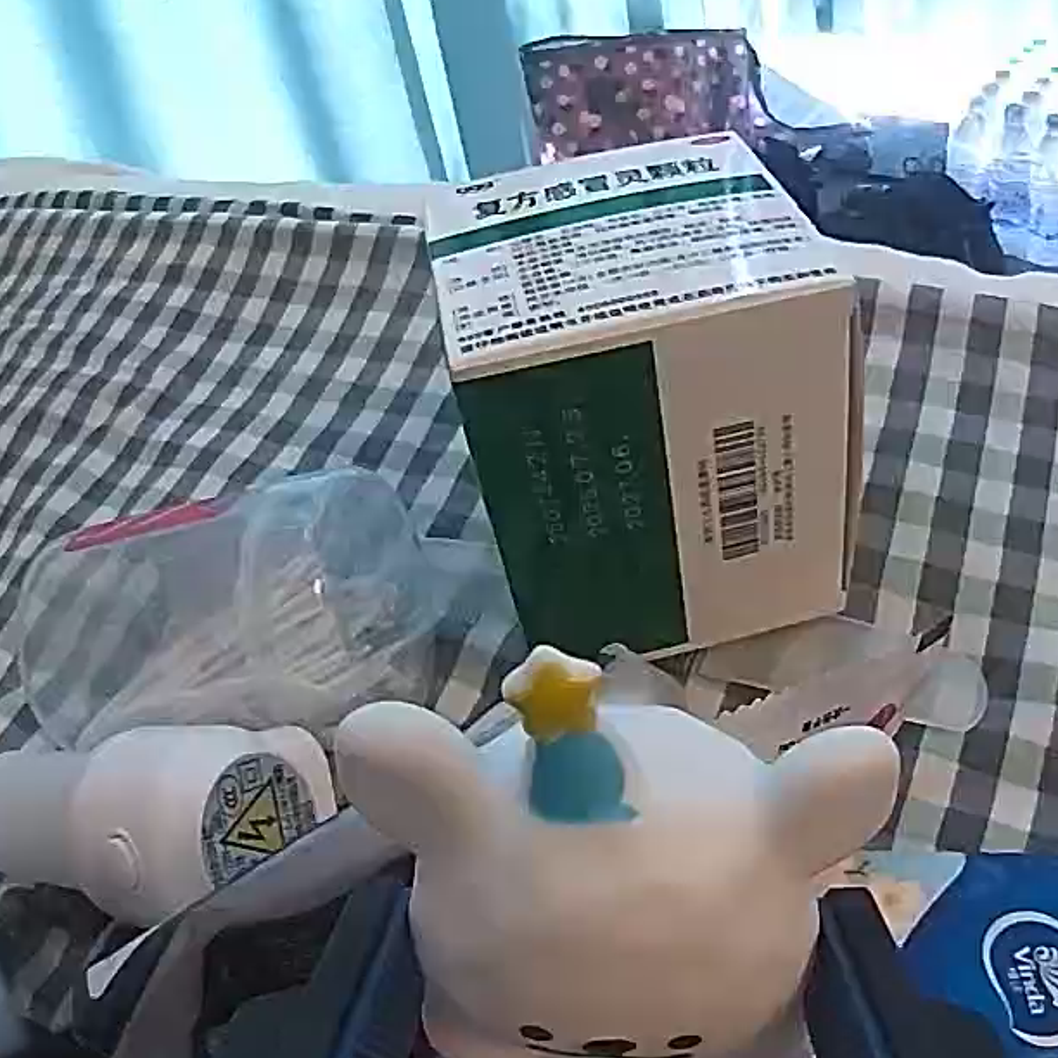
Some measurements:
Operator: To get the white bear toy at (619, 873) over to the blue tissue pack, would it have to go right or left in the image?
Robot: Right
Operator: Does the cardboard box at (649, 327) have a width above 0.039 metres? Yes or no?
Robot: Yes
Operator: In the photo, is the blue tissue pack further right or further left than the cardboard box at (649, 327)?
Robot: Right
